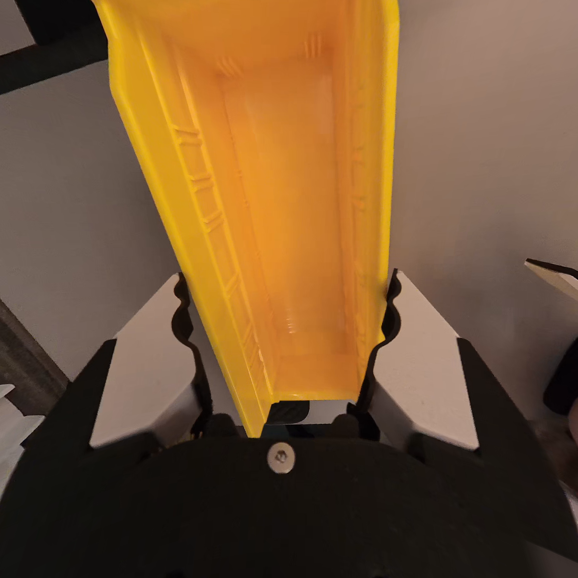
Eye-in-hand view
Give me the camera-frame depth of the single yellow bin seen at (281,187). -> approx. 20.0 centimeters
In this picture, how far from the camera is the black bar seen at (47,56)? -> approx. 23.5 centimeters
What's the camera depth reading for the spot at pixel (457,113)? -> approx. 22.9 centimeters
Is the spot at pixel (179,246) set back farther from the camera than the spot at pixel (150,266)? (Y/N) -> N
